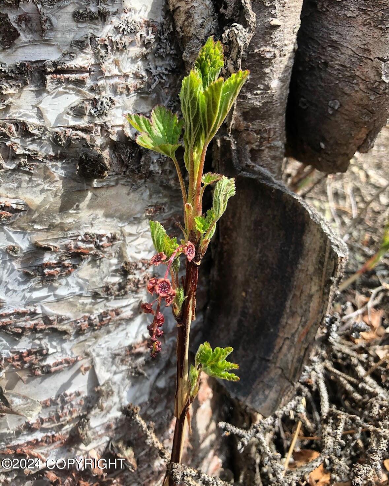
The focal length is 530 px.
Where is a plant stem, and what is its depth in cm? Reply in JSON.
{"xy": [184, 362], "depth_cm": 22.8}
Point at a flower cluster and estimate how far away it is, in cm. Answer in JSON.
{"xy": [162, 295], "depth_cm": 19.3}
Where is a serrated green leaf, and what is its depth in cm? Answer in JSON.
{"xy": [192, 114], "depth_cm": 19.3}
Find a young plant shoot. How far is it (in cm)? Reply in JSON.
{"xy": [199, 221], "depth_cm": 20.0}
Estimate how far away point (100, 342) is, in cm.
26.8
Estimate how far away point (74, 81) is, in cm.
22.6
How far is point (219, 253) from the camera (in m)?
0.31
